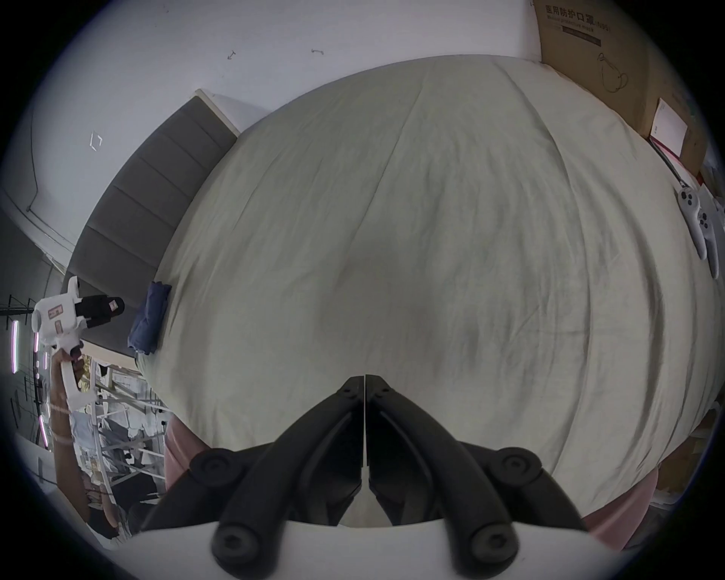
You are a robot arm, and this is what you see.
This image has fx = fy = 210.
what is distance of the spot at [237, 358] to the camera 0.218 m.
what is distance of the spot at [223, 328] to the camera 0.248 m.
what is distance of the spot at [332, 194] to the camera 0.259 m.
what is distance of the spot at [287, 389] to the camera 0.182 m.
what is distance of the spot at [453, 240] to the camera 0.176 m.
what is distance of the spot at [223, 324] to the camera 0.250 m.
